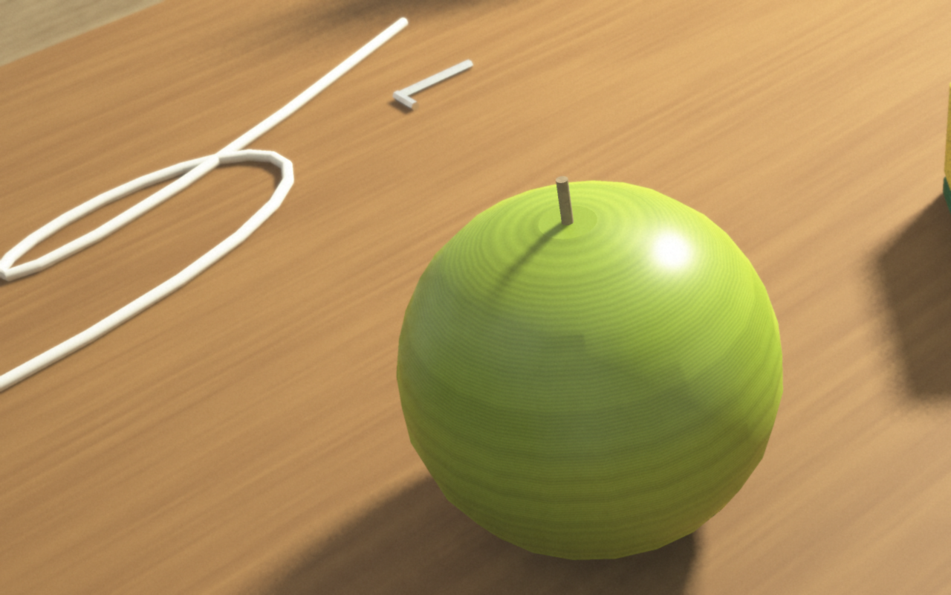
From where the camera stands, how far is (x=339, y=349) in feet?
1.216

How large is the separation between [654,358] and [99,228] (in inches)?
9.98

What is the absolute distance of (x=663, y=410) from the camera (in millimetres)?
247

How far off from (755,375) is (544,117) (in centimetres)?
21.9

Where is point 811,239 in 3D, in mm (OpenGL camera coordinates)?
(98, 17, -378)

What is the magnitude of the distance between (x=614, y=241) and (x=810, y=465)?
8.7cm

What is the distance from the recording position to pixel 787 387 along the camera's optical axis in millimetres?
329

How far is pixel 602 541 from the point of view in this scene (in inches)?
10.32

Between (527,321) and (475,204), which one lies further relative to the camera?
(475,204)

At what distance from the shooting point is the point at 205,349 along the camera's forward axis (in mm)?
381

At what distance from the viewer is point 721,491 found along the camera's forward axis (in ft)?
0.867

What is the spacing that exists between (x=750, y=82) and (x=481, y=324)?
0.238m

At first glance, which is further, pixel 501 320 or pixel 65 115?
pixel 65 115

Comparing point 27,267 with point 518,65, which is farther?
point 518,65

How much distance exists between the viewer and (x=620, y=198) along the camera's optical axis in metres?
0.271

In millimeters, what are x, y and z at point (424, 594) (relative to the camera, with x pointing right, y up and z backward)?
(-11, -67, -293)

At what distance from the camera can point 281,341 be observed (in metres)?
0.378
